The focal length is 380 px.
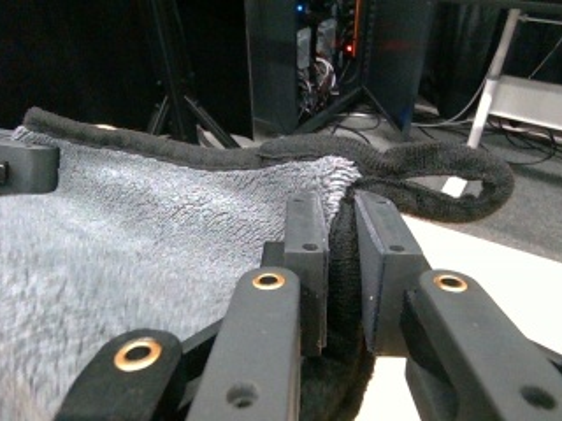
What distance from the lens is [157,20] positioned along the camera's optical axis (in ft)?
4.118

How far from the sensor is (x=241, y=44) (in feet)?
4.411

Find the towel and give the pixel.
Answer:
[109, 237]

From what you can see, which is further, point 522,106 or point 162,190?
point 522,106

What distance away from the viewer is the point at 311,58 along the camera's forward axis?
167.0cm

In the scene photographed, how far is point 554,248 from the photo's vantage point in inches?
45.01

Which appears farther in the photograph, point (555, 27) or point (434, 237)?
point (555, 27)

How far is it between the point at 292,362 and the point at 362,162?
0.068m

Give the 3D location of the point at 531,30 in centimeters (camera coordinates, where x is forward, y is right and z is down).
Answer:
(133.2, 91.7, -66.0)

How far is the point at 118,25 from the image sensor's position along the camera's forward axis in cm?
125.5

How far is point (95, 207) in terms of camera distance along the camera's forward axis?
17.4 cm

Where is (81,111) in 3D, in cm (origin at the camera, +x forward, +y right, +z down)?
(123.0, -62.1, -31.1)

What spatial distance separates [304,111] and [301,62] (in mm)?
202

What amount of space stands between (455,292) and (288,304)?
0.030 meters

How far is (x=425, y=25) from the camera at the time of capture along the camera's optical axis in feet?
3.998

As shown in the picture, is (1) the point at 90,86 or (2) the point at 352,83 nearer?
(1) the point at 90,86

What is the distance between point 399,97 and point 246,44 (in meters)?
0.622

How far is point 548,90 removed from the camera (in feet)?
3.975
